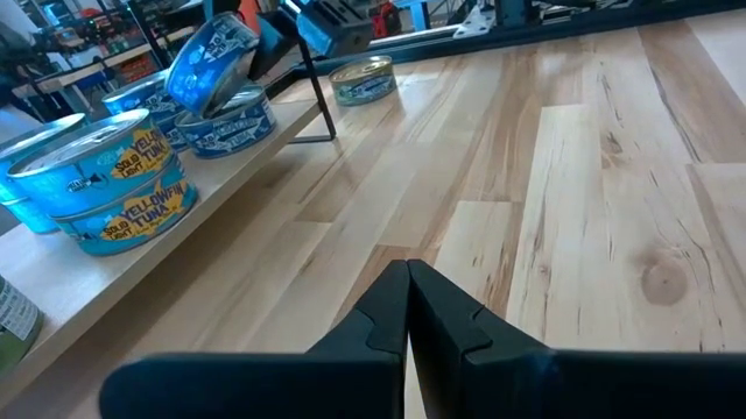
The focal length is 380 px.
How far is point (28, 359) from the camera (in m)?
0.180
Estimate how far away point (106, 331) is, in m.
0.252
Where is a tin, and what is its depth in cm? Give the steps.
Location: (118, 226)
Endpoints: (121, 197), (144, 242)
Size in pixels = sqrt((144 - 121)**2 + (242 - 197)**2) = 51 px
True size ~ 3.2 cm
Distance from the camera = focal length * true size / size in pixels = 380 * 3.2 / 51 = 23.8 cm
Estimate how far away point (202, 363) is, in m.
0.035
